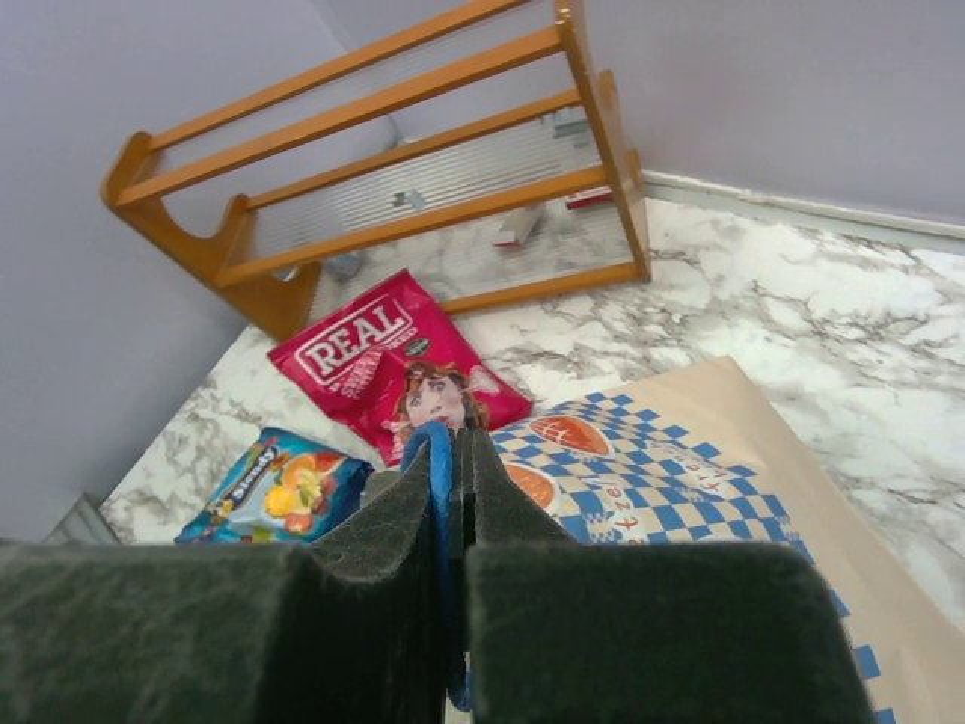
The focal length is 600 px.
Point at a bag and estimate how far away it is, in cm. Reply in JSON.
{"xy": [386, 365], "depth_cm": 63.0}
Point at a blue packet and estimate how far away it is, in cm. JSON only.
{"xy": [293, 486], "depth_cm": 62.0}
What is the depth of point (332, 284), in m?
0.863
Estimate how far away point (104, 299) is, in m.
0.775
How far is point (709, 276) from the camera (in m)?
0.614
